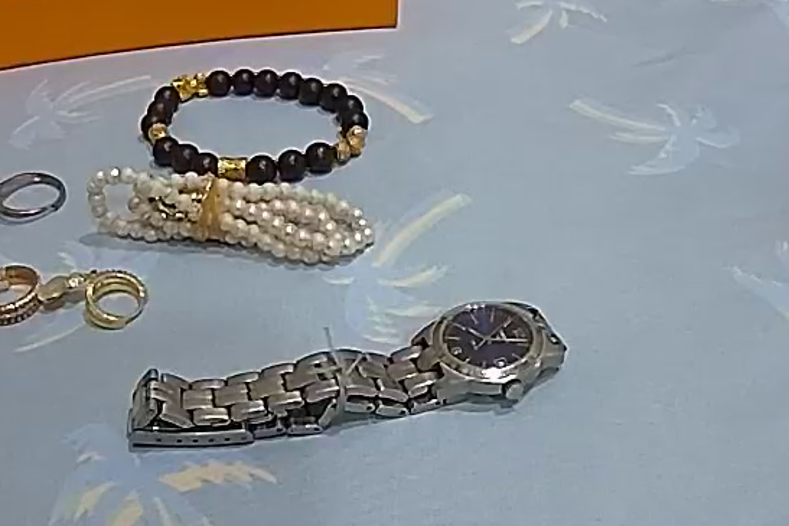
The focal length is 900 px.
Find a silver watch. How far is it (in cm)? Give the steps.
Pixel: (364, 376)
Edge pixels: (130, 409), (563, 342)
Span in the image = sqrt((563 - 130)^2 + (409 - 342)^2) = 438 px
Actual span ≈ 9.0 cm
Distance from the camera = focal length * actual span / span in the image = 900 * 9.0 / 438 = 18.5 cm
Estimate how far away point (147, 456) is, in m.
0.17
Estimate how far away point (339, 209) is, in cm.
21.8
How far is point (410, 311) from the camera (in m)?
0.20
